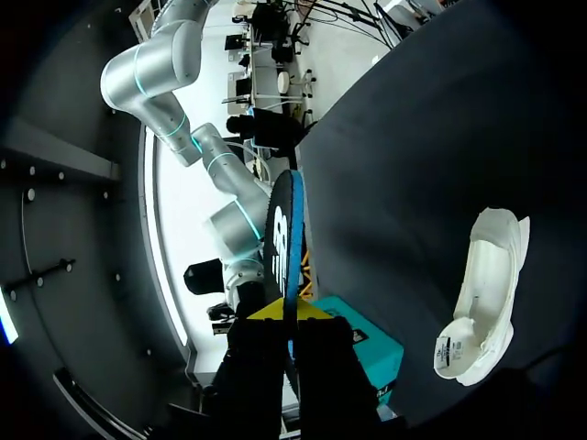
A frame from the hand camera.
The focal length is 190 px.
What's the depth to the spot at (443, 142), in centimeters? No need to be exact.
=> 22
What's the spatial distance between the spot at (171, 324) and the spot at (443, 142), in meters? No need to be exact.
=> 3.72
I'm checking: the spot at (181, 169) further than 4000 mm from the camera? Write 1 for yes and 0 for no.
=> 0
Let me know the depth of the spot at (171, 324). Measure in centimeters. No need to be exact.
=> 252
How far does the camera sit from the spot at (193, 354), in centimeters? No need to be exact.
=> 290
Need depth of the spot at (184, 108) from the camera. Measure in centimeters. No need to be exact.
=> 266
